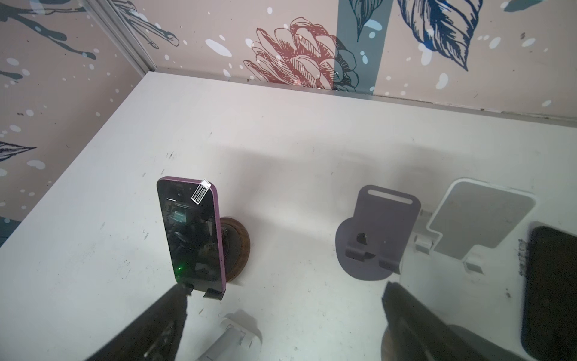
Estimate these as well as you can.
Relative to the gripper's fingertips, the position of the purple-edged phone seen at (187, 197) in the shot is higher.
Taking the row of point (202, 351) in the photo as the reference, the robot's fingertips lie above it.
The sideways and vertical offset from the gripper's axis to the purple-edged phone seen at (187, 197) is 11.0 cm left and 2.9 cm down.
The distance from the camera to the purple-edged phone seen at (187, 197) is 22.1 cm.
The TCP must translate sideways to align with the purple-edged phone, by 11.0 cm left.
